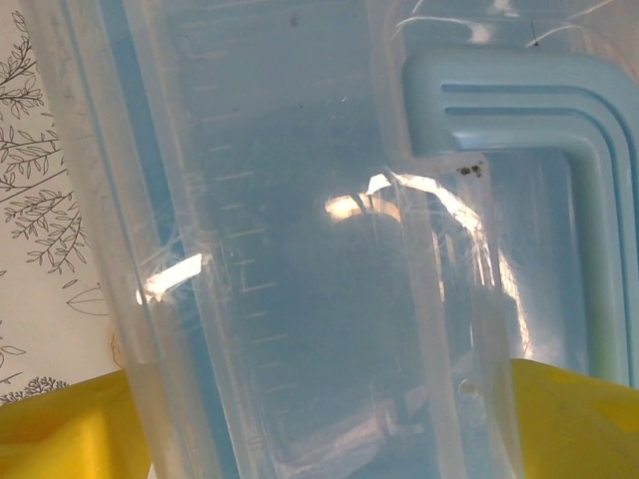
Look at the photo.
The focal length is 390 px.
What's the distance from my viewpoint to the blue handle at (x=558, y=100) (inches)? Answer: Around 8.1in
what is distance of the spot at pixel (x=196, y=32) to the camera
Report lengths in inches. Answer: Around 7.1in
Determine whether the spot at pixel (x=228, y=33) is located at a distance greater than 3.6in from the camera. Return a boolean. Answer: True
distance camera the spot at pixel (x=409, y=177)
Report lengths in inches. Answer: Around 7.9in
What's the distance from my viewpoint to the spot at pixel (x=274, y=436) (inches)? Answer: Around 7.8in
Looking at this photo, what's the depth of the spot at pixel (x=577, y=325) (inches)? Answer: Around 8.8in
From where this photo was taken, how far away is the spot at pixel (x=108, y=308) (inches)? Answer: Around 7.5in
camera to the spot at pixel (x=559, y=112) distance pls
Report lengths in inches. Answer: Around 8.2in
